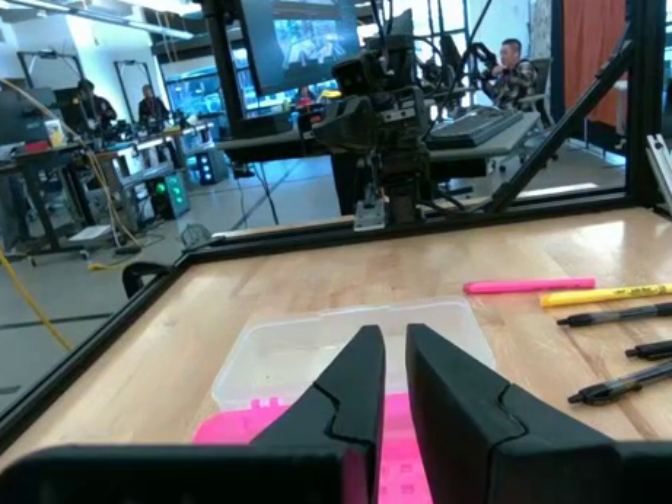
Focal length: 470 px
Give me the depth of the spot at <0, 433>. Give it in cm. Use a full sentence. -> The distance from the camera to the spot at <0, 433> is 41.0 centimetres.
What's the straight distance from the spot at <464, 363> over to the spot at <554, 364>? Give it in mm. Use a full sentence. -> The 3D distance between the spot at <464, 363> and the spot at <554, 364> comes to 346 millimetres.
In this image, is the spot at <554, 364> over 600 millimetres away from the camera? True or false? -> false
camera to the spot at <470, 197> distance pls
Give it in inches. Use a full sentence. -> The estimated depth of the spot at <470, 197> from the camera is 34.5 inches.
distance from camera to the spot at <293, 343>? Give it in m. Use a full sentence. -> From the viewpoint of this photo, the spot at <293, 343> is 0.456 metres away.
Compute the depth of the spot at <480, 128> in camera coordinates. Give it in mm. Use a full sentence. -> The spot at <480, 128> has a depth from the camera of 1134 millimetres.
